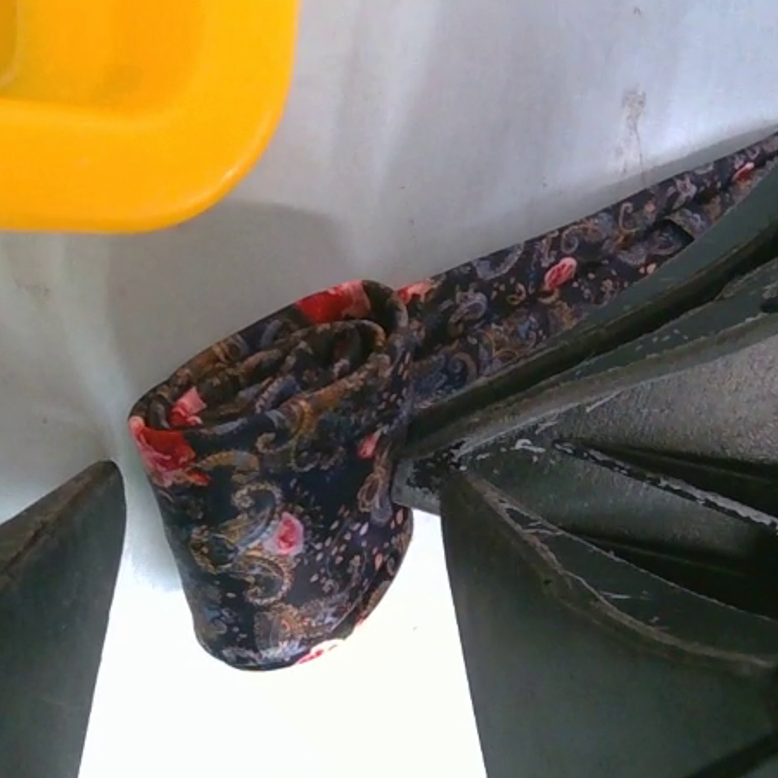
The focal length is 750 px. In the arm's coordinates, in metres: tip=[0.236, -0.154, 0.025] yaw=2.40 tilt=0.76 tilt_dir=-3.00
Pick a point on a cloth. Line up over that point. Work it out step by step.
Cloth: at (267, 429)
Going straight down, the gripper lands at: (273, 485)
Gap right in the image: about -0.008 m
Gap up in the image: about 0.018 m
Image right, in the arm's axes = (cos(yaw), sin(yaw)) = (cos(2.40), sin(2.40)) = (-0.737, 0.675)
Image up, in the arm's axes = (-sin(yaw), cos(yaw)) = (-0.675, -0.737)
Move = gap right * image right + gap up * image up = -0.008 * (-0.737, 0.675) + 0.018 * (-0.675, -0.737) = (-0.006, -0.019) m
New position = tip + move = (0.236, -0.154) + (-0.006, -0.019) = (0.230, -0.173) m
Distance to move = sqrt((-0.006)^2 + (-0.019)^2) = 0.01992 m
Already lined up (within 0.02 m)? 0.01992 < 0.02, so yes
